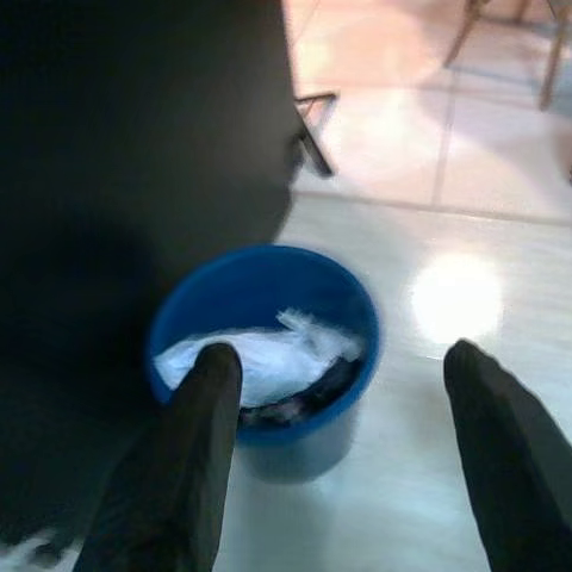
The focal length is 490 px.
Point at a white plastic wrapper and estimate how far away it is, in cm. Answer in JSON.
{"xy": [283, 360], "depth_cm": 59.5}
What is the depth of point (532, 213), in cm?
101.1
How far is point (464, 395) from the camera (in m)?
0.093
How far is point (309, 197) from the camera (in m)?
1.102
